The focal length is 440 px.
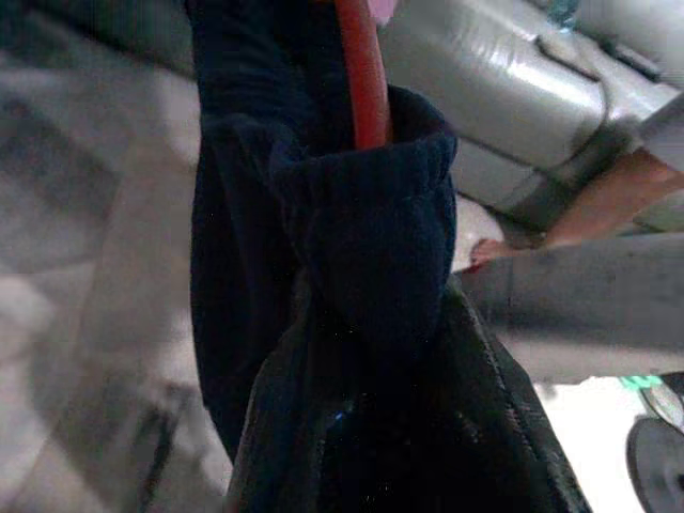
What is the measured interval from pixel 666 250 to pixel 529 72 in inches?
34.13

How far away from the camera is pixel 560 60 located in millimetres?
1058

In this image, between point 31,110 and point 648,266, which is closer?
point 648,266

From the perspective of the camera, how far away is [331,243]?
0.197 feet

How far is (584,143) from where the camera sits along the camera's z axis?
3.575 ft

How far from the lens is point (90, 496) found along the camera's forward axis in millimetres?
599

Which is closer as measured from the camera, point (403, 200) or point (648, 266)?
point (403, 200)

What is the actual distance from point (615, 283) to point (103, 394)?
27.57 inches

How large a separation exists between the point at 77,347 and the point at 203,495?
0.995 feet

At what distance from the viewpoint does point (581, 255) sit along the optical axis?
0.948 feet

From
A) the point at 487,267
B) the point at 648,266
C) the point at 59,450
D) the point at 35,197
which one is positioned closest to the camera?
the point at 648,266

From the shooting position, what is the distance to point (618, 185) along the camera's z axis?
1049 mm

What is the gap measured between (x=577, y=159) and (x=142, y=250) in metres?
1.067

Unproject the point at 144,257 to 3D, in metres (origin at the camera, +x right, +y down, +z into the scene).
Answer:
(-0.379, 0.004, 0.818)

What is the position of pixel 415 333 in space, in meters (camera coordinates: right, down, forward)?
(0.010, 0.011, 0.061)

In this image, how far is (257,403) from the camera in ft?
0.196

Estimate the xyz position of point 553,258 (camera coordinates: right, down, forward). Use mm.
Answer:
(147, 2, 305)

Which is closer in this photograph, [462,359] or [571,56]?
[462,359]

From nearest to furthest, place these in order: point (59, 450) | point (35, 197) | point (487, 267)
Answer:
point (487, 267), point (59, 450), point (35, 197)

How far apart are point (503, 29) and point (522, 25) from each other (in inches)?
5.08

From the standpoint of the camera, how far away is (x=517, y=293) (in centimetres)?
31.2

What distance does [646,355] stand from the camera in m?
0.255

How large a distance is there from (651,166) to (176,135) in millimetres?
1062
